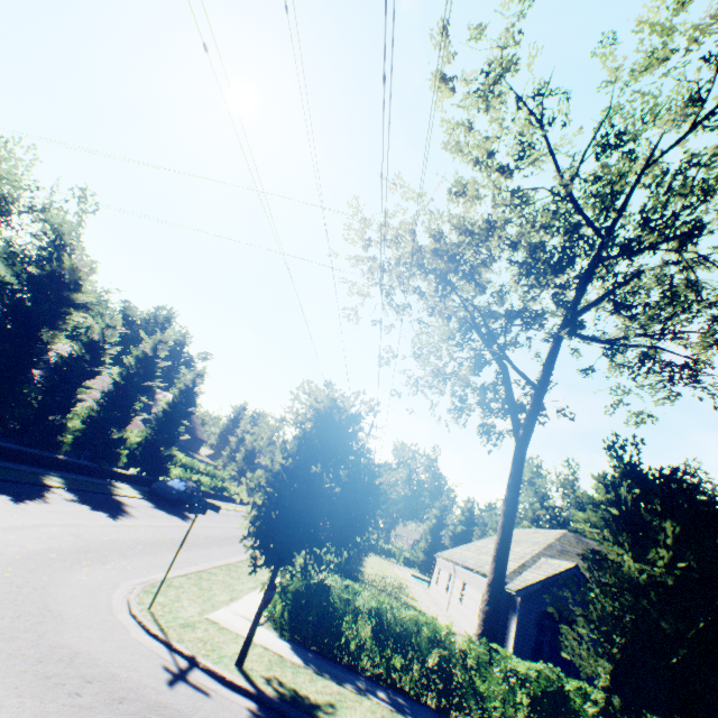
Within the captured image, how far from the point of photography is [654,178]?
11633mm

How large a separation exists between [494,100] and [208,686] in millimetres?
17607

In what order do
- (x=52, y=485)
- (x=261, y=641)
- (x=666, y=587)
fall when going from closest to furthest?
(x=666, y=587) < (x=261, y=641) < (x=52, y=485)

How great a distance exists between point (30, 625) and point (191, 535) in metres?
12.8

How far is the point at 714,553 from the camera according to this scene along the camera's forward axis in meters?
7.51

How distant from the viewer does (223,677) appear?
674 cm

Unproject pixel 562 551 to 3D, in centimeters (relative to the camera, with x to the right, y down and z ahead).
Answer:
(1240, 1172, 2186)

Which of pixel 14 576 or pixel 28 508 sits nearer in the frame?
pixel 14 576

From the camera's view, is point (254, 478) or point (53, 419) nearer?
point (254, 478)

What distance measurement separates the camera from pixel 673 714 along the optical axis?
6.61 meters

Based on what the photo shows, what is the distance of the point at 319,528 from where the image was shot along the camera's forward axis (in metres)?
8.11

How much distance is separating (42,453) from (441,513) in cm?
5662

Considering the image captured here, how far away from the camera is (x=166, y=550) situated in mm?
13672

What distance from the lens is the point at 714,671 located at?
20.3 ft

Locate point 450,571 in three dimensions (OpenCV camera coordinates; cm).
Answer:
(762, 1772, 2992)

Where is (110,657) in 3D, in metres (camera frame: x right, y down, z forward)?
(-4.19, 5.05, 6.06)

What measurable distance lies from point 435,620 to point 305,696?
14.2 ft

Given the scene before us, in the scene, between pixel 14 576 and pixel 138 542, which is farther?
pixel 138 542

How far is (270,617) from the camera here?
10266 millimetres

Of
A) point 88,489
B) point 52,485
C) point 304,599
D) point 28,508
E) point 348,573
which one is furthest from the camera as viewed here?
point 348,573

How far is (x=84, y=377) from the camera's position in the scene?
832 inches

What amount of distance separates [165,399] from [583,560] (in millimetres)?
30933

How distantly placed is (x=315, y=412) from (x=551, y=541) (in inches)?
847
